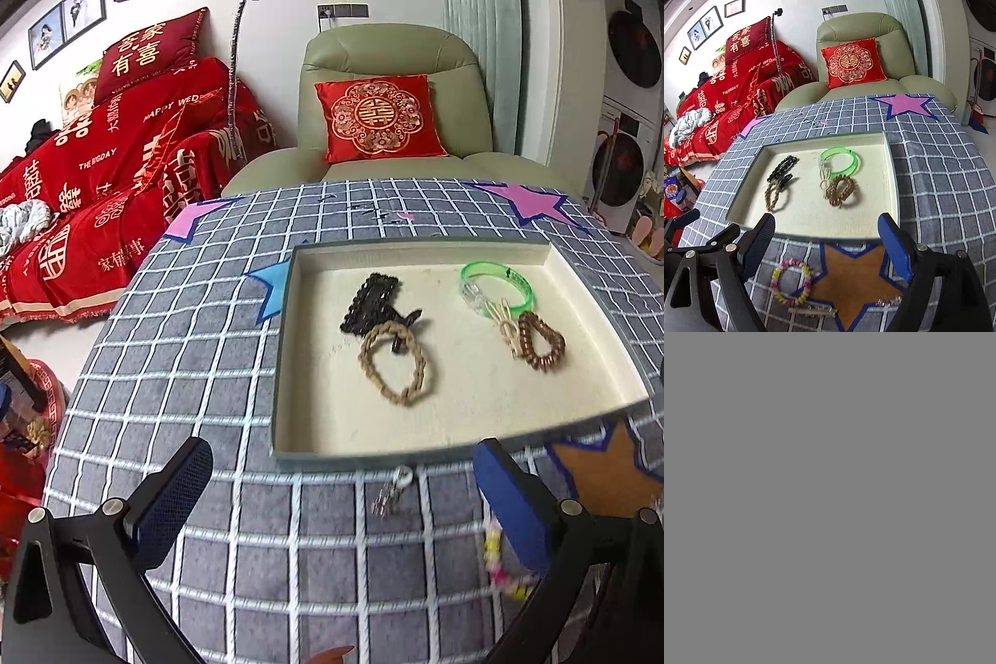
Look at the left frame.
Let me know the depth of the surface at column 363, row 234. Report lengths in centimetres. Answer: The camera is 37.8 centimetres from the surface at column 363, row 234.
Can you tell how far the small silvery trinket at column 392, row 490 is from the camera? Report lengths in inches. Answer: It's roughly 6.8 inches from the lens.
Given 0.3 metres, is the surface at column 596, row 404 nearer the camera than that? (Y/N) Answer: Y
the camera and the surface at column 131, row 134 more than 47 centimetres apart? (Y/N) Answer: Y
